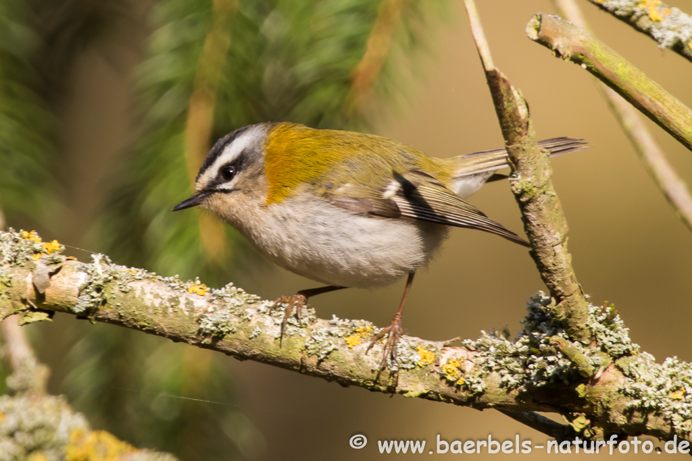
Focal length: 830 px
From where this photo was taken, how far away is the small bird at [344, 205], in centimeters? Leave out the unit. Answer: 17.2
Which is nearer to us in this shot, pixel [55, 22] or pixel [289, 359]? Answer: pixel [289, 359]
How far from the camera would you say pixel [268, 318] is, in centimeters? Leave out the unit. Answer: 14.0
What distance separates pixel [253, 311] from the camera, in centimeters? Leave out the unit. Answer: 14.1
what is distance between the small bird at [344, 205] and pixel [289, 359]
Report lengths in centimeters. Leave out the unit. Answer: 4.4
